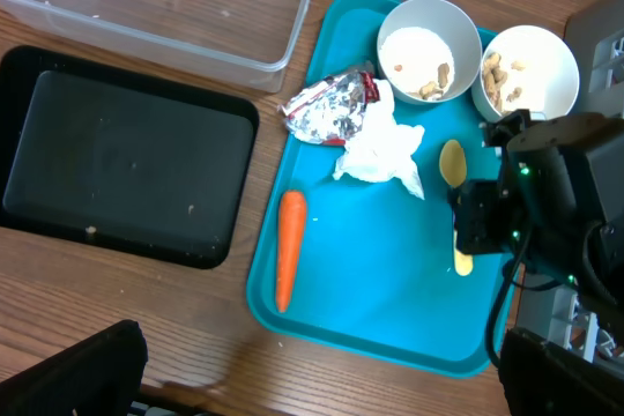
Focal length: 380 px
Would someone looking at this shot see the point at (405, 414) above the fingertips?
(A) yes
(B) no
(B) no
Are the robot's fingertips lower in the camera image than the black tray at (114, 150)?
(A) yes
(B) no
(A) yes
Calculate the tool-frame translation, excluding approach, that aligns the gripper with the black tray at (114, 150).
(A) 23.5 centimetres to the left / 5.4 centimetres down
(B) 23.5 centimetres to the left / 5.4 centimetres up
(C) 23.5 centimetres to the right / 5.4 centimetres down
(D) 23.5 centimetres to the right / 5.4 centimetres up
(A) 23.5 centimetres to the left / 5.4 centimetres down
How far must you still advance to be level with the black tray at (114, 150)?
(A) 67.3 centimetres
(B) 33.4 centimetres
(B) 33.4 centimetres
